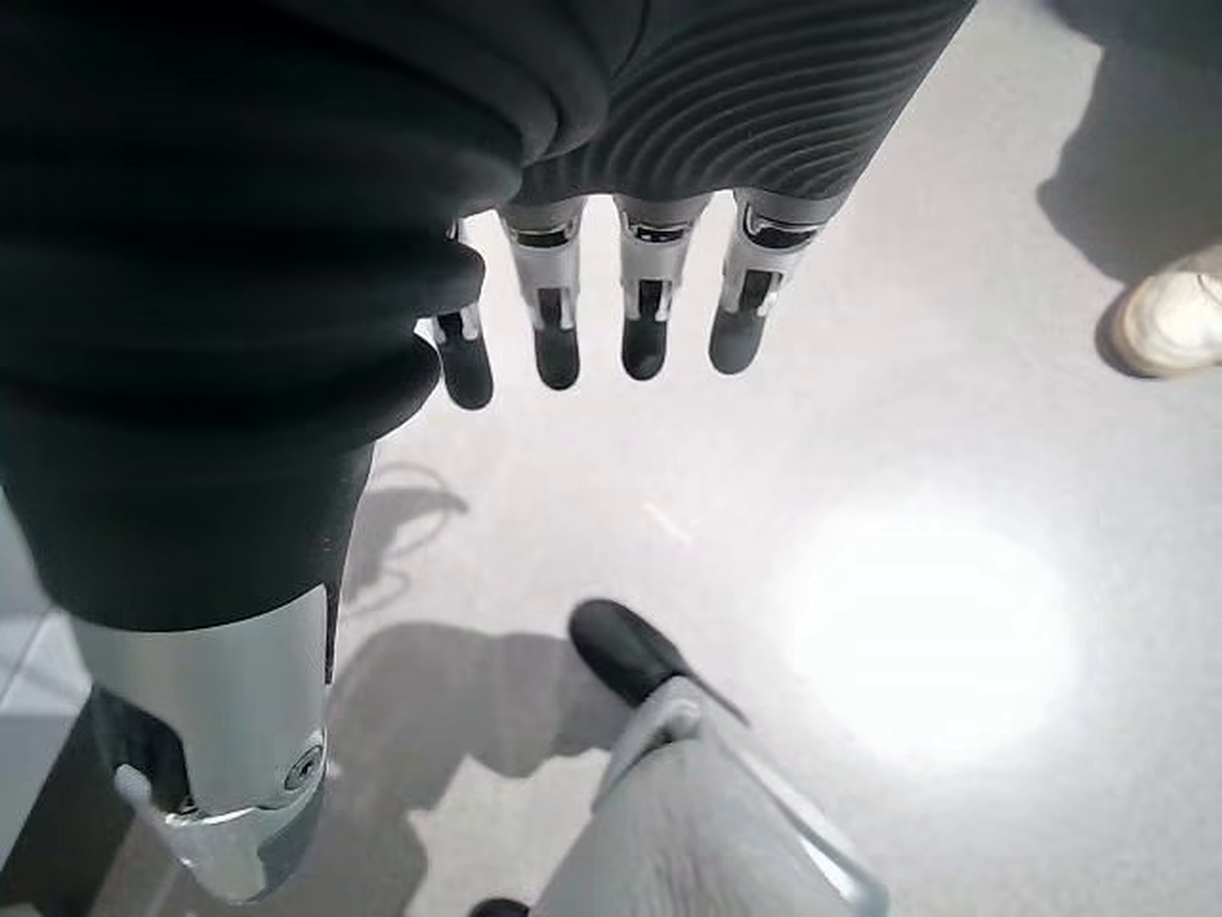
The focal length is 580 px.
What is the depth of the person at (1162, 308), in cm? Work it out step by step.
Actual size ≈ 9.5 cm
Edges: (1162, 268), (1162, 377)
Size in the image = 377 − 268 = 109 px
Depth = focal length × actual size / size in the image = 580 × 9.5 / 109 = 50.6 cm
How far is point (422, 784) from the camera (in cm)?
55.6
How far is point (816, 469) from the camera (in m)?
0.555
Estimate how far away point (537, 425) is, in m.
0.604
